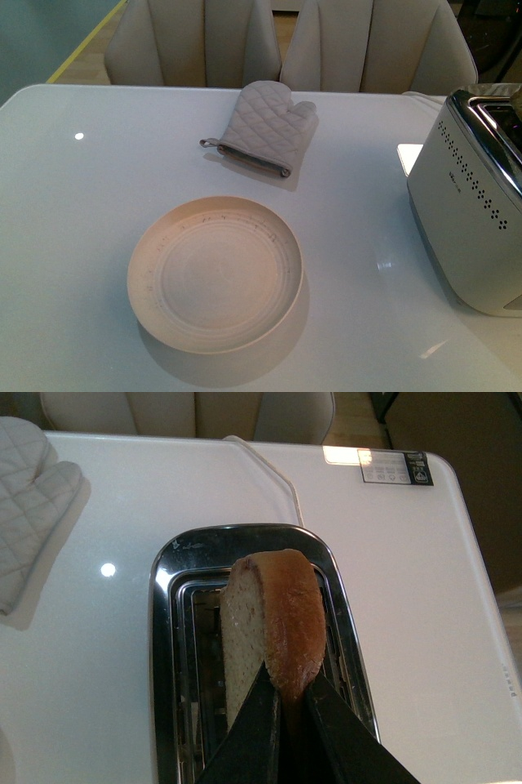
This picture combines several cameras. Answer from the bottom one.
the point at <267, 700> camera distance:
7.5 cm
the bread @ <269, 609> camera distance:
8.9 cm
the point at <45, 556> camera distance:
42.5 cm
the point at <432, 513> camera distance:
55.3 cm
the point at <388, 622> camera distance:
47.3 cm
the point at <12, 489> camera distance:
42.0 cm
